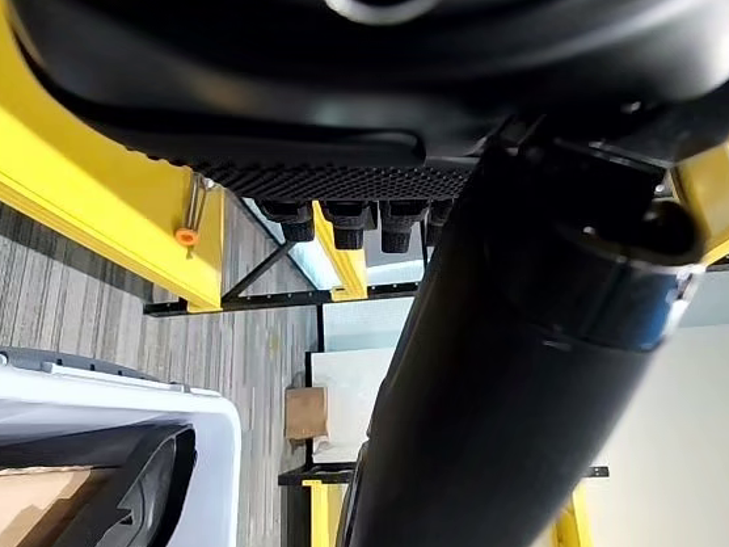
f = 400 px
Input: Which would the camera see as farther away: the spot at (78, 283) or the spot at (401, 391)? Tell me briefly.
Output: That's the spot at (78, 283).
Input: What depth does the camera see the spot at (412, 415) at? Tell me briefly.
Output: The depth is 6.5 cm.
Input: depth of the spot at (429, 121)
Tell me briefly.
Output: Approximately 5.5 cm.
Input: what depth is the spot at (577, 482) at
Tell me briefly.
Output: Maybe 6.2 cm.
